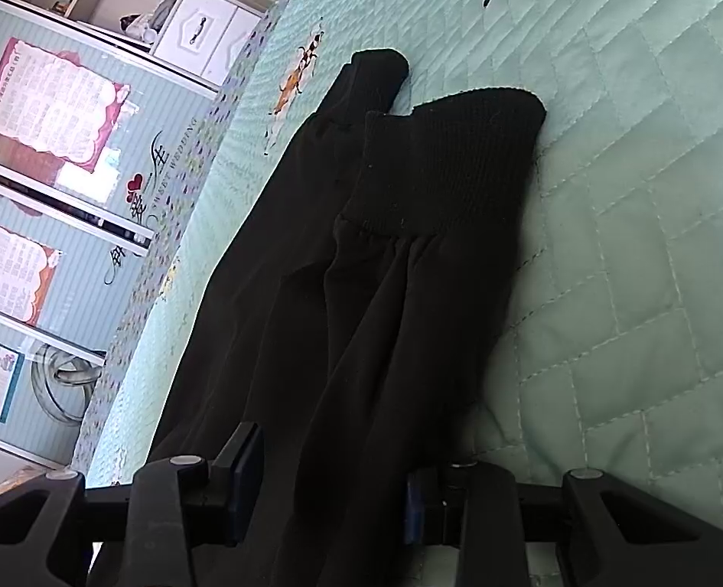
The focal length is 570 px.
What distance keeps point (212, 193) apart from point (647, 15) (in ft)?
2.462

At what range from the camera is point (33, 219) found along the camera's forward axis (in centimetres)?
227.0

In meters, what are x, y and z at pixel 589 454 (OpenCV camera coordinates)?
(0.046, 0.032, 0.105)

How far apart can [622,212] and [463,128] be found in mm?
52

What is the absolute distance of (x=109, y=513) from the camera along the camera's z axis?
0.083 m

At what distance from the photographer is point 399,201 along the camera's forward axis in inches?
6.55

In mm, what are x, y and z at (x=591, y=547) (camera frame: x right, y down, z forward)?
(31, 34, 67)

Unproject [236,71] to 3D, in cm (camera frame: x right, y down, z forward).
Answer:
(-31.5, -57.1, 136.4)

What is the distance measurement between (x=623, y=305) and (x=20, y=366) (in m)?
2.898

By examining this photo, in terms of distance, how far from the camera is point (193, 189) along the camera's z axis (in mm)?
1150

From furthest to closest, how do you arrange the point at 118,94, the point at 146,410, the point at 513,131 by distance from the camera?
1. the point at 118,94
2. the point at 146,410
3. the point at 513,131

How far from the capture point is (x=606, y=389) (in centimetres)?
10.6

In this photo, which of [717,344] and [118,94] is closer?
[717,344]

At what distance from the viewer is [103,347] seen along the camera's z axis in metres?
2.552

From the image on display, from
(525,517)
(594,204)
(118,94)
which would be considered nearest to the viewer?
(525,517)

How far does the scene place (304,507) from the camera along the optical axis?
0.448 ft

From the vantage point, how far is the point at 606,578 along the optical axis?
5.8 cm

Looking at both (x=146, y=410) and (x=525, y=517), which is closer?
(x=525, y=517)

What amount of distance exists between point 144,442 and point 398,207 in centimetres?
50.3

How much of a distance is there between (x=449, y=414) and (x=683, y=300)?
59 mm

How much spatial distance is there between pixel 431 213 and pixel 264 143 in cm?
46.6

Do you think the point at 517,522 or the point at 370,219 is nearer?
the point at 517,522

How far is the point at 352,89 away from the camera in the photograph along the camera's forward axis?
10.58 inches
